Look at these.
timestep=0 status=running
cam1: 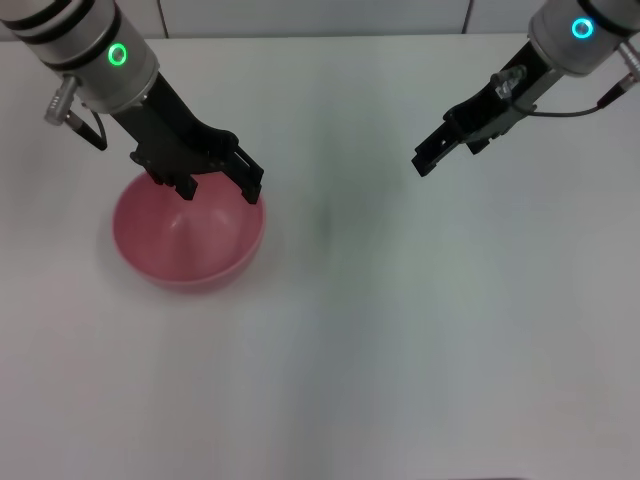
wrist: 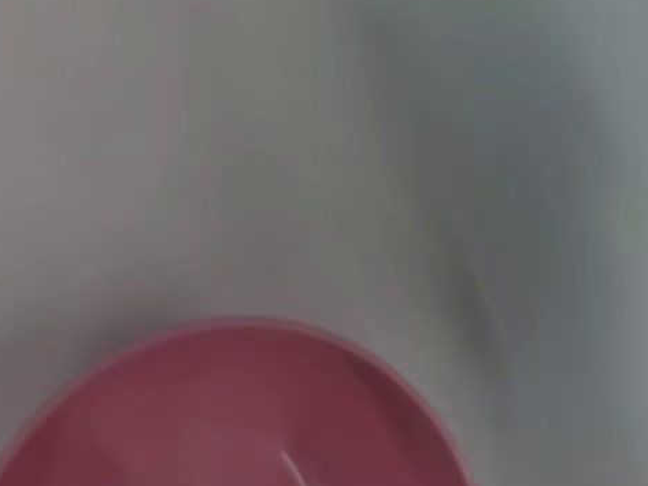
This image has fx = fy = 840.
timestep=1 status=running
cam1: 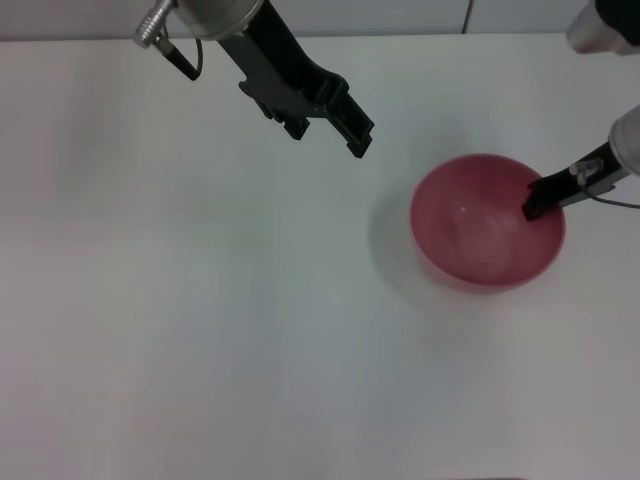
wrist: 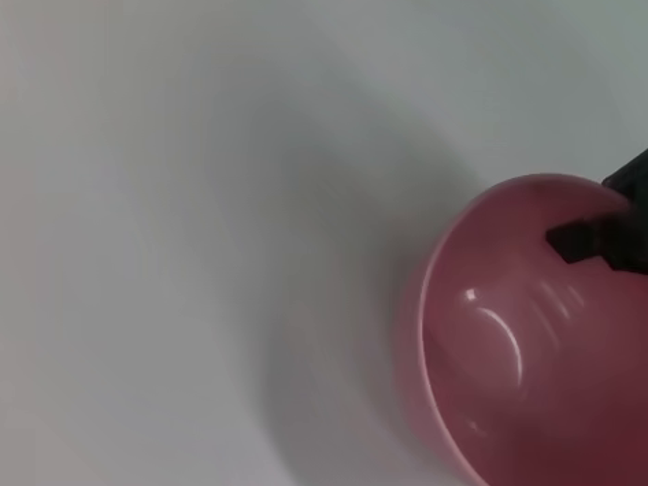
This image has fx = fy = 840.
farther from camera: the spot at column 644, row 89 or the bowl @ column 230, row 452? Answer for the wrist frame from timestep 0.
It's the spot at column 644, row 89.
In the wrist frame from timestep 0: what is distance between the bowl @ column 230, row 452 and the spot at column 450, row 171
143 mm or so.
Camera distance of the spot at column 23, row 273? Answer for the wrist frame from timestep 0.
It's about 271 mm away.
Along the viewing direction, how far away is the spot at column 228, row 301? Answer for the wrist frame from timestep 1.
Roughly 373 mm.
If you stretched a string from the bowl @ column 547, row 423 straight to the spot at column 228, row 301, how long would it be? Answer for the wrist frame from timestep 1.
Straight line: 152 mm.
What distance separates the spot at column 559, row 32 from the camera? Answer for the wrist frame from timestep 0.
The camera is 364 mm from the spot at column 559, row 32.
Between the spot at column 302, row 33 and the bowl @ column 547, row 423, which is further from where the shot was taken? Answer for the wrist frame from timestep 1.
That's the spot at column 302, row 33.
